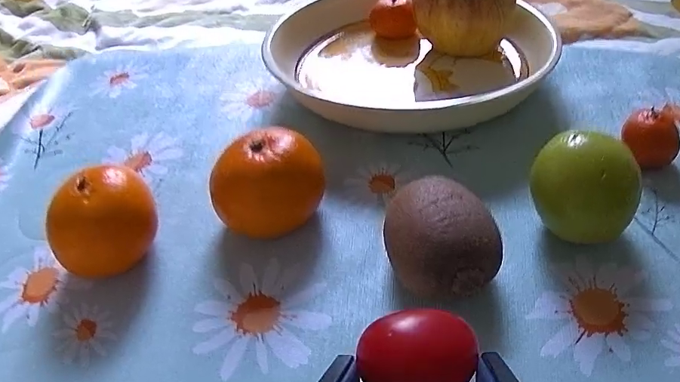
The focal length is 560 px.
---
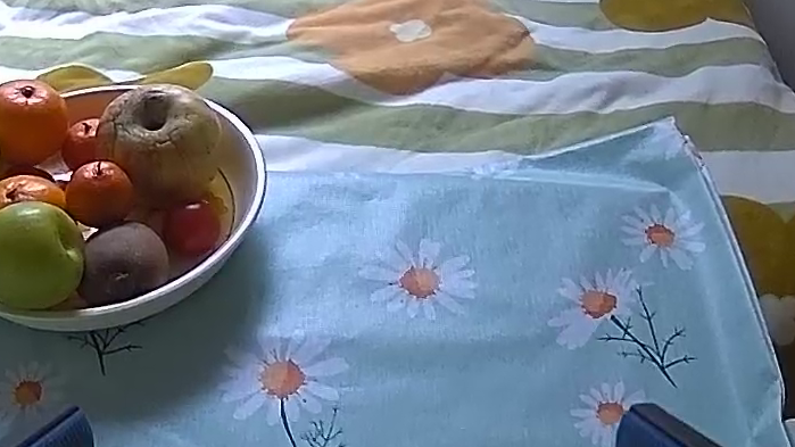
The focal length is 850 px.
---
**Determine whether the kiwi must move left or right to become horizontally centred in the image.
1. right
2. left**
1

